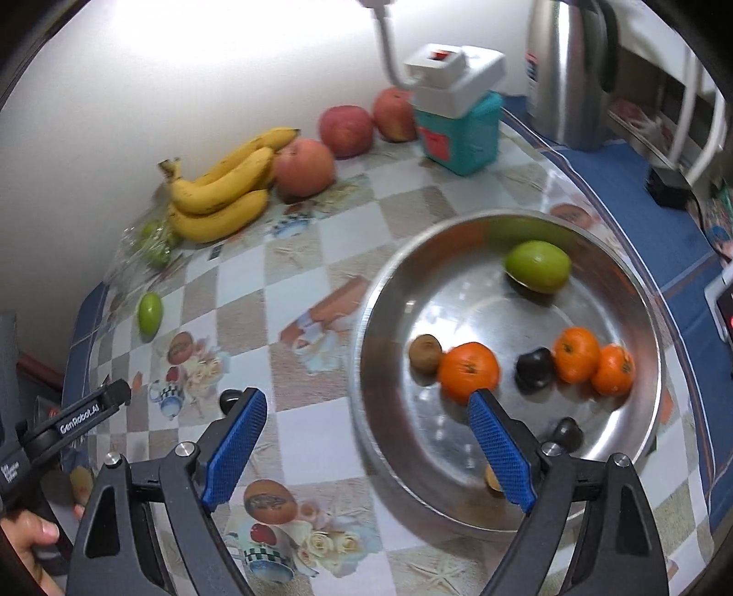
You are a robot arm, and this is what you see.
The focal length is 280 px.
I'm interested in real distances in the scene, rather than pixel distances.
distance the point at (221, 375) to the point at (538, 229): 31.2 cm
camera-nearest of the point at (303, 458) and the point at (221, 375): the point at (303, 458)
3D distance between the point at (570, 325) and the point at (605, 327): 3.4 cm
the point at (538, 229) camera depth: 18.9 cm
